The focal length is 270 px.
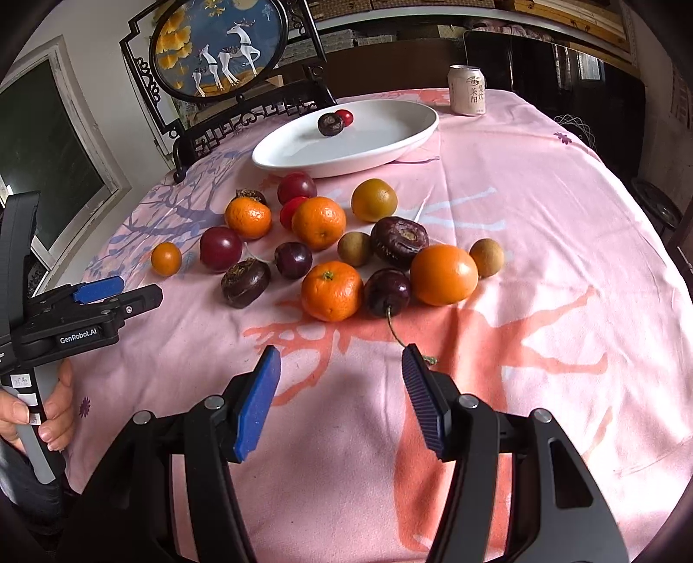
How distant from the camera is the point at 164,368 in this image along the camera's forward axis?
0.551 feet

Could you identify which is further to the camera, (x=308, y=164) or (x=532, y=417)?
(x=308, y=164)

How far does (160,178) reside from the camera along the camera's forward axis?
116.5 cm

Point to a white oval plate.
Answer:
(390, 143)

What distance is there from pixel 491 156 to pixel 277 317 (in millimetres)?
282

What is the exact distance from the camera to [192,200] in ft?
1.206

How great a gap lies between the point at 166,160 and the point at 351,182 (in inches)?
58.76

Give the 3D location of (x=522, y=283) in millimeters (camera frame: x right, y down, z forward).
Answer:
(115, 0, 144)

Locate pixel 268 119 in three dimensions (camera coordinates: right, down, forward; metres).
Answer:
(-0.185, -0.405, 0.556)

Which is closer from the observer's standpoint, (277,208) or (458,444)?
(458,444)

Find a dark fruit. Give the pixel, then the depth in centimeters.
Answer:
[330, 124], 34.9 centimeters

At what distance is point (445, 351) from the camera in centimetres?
13.5

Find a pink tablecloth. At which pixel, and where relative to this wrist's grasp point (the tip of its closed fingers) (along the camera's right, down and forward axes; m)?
[541, 224], offset (0.160, -0.084, 0.041)

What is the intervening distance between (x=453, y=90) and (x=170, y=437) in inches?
20.43

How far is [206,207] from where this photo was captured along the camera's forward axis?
32.5 cm

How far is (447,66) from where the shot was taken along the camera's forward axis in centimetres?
77.1

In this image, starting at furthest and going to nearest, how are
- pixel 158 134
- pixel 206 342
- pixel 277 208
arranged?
pixel 158 134 → pixel 277 208 → pixel 206 342

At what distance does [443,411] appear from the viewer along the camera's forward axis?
7.1 centimetres

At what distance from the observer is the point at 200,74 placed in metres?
0.374

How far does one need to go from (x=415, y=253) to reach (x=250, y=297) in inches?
4.57
